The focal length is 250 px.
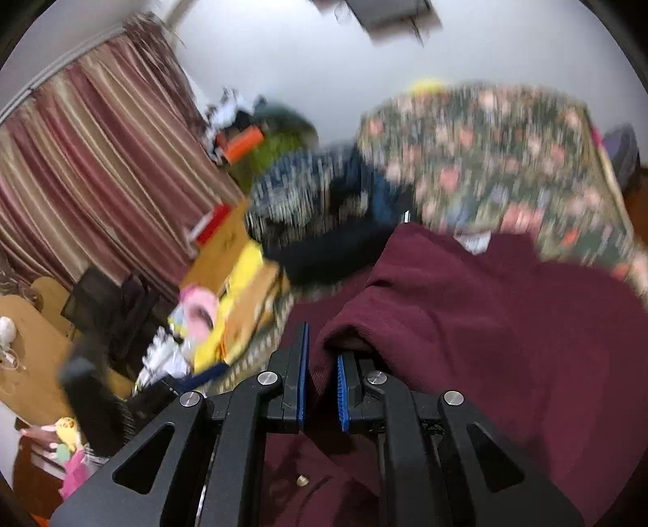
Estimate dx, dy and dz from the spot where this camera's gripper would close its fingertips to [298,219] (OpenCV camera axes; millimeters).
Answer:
(-27, -111, 240)

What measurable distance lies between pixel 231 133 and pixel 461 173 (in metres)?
1.528

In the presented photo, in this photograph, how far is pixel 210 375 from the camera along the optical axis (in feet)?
0.674

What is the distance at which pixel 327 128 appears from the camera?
1.577 m

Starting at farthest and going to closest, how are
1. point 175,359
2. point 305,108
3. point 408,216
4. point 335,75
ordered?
1. point 305,108
2. point 335,75
3. point 175,359
4. point 408,216

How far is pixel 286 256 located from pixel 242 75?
179.0 centimetres

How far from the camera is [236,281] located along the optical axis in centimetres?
61.3

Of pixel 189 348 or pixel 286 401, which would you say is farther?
pixel 189 348

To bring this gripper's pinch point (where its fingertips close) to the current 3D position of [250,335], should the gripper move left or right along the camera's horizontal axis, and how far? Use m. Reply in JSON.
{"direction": "left", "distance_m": 0.139}

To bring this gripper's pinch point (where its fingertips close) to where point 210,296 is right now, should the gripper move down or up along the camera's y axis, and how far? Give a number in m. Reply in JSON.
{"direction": "down", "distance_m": 0.045}

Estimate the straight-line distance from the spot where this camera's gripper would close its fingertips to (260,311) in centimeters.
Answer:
40.8

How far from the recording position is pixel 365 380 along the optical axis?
78 millimetres

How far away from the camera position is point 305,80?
130.1cm

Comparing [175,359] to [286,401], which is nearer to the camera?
[286,401]

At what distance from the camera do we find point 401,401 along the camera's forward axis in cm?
6.5

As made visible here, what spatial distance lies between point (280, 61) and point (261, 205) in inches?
60.74

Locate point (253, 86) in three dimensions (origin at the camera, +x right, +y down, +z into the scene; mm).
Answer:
(-467, -1368, 1457)

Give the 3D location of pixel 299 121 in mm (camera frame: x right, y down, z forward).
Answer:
(-115, -1022, 1505)

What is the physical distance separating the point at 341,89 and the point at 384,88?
0.907 feet

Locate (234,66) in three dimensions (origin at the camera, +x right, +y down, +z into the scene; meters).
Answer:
(-0.612, -1.522, 1.338)

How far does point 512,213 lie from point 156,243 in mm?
1849

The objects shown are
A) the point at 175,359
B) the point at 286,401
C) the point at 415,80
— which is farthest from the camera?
the point at 415,80

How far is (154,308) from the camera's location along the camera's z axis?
1.315 meters

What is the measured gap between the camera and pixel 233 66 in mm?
1339

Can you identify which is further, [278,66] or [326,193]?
[278,66]

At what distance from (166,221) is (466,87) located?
1.839 metres

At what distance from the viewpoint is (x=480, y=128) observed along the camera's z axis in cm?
45.0
